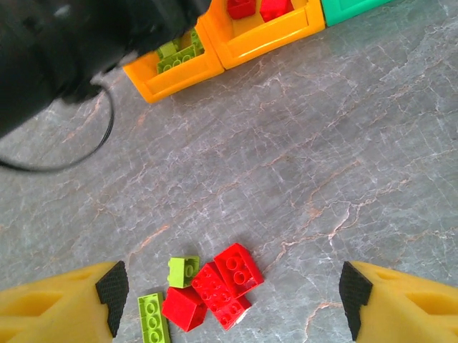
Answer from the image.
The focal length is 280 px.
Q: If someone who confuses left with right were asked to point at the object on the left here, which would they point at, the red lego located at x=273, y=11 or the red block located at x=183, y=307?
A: The red lego.
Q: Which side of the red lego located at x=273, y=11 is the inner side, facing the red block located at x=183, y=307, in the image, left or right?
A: Left.
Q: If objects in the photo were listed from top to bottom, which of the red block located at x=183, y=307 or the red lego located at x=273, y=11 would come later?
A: The red block.
